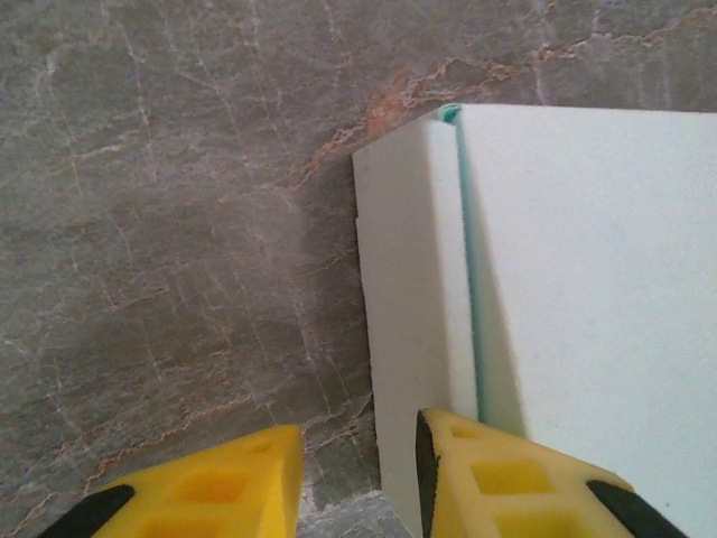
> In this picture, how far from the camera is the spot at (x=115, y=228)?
100 mm
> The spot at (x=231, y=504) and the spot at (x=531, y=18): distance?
164 mm
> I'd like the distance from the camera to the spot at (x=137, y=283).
102 mm
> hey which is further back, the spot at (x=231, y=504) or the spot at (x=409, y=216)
The spot at (x=409, y=216)
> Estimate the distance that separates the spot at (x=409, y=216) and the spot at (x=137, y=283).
65 mm
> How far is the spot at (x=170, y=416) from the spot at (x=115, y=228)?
47 mm
